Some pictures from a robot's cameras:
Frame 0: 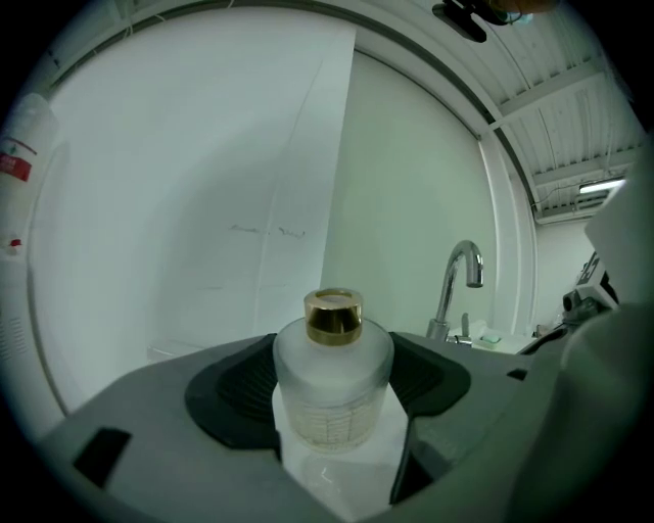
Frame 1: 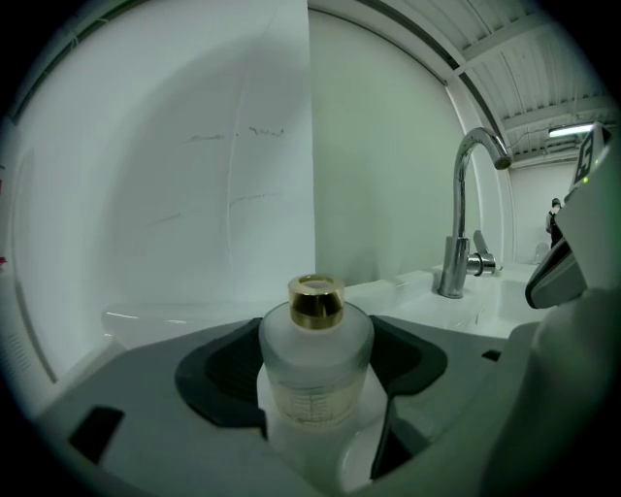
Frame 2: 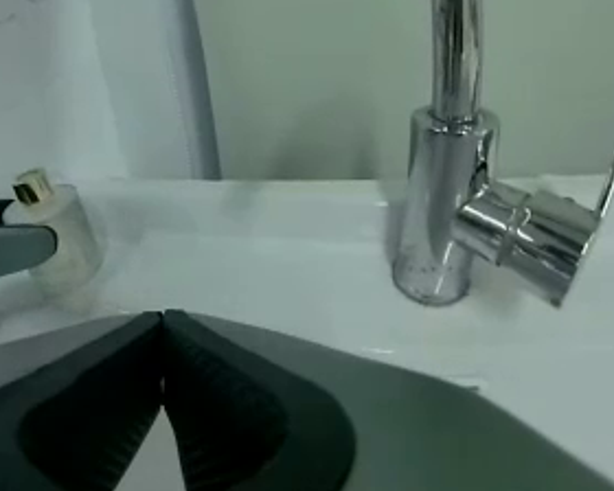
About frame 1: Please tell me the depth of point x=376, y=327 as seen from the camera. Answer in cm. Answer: approx. 8.8 centimeters
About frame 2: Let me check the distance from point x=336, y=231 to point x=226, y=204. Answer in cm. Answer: approx. 8.4 centimeters
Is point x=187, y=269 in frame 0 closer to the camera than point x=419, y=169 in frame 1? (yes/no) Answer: yes
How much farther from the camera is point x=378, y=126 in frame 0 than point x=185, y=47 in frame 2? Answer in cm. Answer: 19.4 centimeters
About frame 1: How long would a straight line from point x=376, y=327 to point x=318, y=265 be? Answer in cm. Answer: approx. 23.3 centimeters
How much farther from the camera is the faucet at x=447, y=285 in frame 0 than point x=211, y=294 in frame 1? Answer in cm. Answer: 13.0 centimeters
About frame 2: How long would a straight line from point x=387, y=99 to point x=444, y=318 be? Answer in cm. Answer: approx. 22.9 centimeters
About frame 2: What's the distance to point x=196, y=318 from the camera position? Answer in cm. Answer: approx. 10.5 centimeters
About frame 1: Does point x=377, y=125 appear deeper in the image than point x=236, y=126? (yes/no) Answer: yes
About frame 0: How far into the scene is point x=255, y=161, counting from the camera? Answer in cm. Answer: approx. 22.2 centimeters
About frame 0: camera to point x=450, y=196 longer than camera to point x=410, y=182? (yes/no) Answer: yes
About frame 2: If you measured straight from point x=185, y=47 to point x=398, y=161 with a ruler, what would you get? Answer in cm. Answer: approx. 27.6 centimeters
